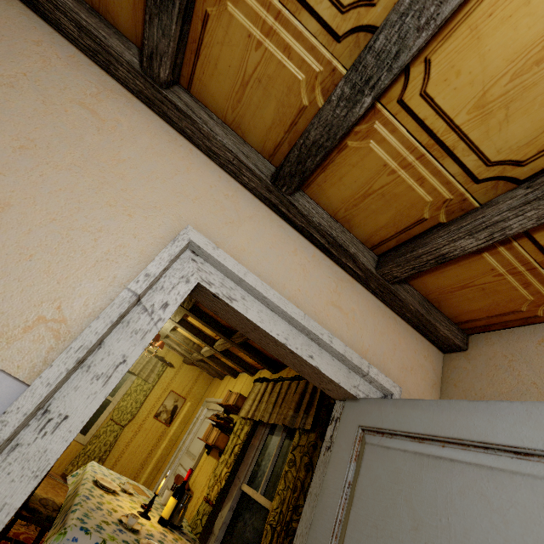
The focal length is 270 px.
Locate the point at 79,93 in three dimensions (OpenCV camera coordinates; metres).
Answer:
(-0.98, -0.90, 1.38)

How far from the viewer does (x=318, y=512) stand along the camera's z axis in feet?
4.09

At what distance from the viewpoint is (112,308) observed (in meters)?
1.05

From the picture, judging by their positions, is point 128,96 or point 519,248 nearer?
point 519,248

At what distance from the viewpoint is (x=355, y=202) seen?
155 cm

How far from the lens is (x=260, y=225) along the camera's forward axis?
5.32ft

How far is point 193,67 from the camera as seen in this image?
139 cm

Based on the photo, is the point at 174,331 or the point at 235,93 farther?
the point at 174,331

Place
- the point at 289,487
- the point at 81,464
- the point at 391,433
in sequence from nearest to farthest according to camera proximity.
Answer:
the point at 391,433, the point at 289,487, the point at 81,464

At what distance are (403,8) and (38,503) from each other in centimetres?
402

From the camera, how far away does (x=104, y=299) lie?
1.10 metres

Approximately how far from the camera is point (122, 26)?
1.40 metres

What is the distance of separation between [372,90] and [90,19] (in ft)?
4.78

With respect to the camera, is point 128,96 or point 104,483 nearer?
point 128,96

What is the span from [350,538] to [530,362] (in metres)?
1.33

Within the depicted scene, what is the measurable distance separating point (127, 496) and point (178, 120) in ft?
11.5

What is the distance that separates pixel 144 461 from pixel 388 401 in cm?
628

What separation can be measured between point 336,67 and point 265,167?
59 cm

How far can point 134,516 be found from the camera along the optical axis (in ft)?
7.19

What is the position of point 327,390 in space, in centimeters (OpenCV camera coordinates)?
(33, 71, 162)

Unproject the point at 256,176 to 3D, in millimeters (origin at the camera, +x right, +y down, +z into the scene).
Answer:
(-91, -551, 1567)

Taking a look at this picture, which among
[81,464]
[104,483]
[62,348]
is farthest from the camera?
[81,464]

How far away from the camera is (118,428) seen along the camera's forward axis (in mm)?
5527
